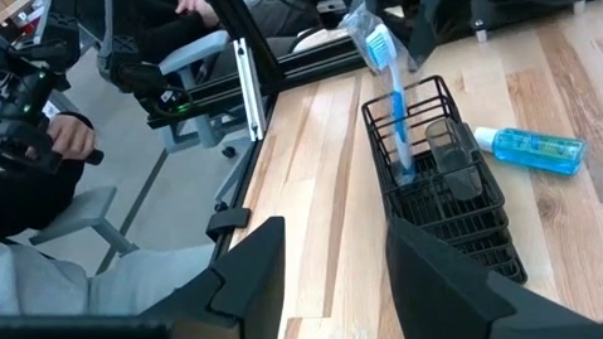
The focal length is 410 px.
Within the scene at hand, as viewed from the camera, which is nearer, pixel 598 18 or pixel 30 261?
pixel 598 18

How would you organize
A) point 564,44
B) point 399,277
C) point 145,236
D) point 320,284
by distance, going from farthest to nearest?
point 145,236
point 564,44
point 320,284
point 399,277

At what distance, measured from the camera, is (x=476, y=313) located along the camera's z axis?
61mm

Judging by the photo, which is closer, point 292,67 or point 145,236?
point 292,67

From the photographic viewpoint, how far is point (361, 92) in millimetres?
564

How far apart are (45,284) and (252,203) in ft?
1.70

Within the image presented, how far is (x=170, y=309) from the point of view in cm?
6.0

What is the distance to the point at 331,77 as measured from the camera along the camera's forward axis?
24.49 inches

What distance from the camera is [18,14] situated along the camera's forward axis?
2.91m

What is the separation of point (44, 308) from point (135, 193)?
1671mm

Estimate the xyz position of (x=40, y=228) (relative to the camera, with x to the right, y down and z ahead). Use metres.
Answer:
(-0.554, 0.126, 0.857)

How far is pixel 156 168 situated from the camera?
7.898 feet

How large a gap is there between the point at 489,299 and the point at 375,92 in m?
0.51

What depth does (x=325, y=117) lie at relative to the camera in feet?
1.85

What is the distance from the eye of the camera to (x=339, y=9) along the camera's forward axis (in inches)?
14.56

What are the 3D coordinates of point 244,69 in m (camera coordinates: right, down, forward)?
(-0.084, -0.147, 0.599)

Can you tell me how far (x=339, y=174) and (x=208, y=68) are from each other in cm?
40.7

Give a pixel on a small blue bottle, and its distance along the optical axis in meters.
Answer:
(533,149), 0.358 meters
